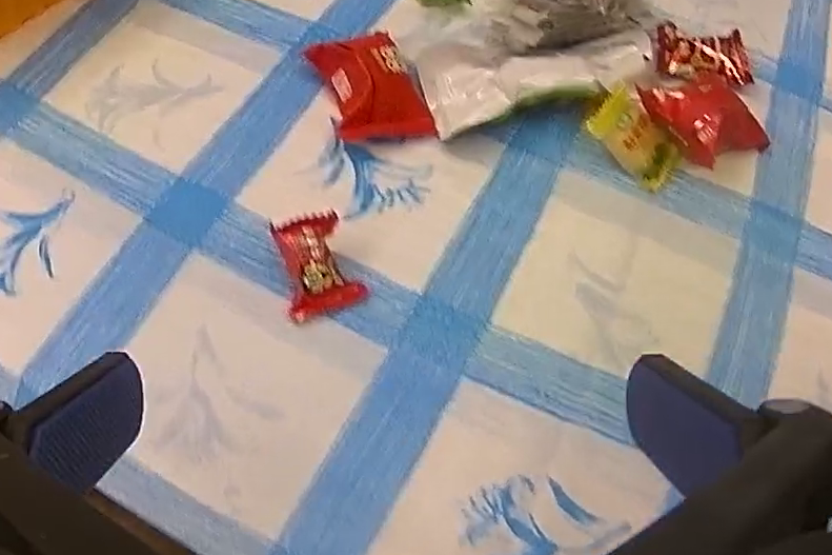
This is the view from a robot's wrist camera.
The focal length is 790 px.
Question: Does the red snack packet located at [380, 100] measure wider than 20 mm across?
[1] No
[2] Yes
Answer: 2

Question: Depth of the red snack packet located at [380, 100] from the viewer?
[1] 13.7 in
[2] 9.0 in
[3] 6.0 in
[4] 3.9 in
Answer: 1

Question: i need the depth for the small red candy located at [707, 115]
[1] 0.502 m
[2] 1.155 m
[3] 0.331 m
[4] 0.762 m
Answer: 3

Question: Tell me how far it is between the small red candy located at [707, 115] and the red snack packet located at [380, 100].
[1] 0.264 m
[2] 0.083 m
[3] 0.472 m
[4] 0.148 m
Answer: 4

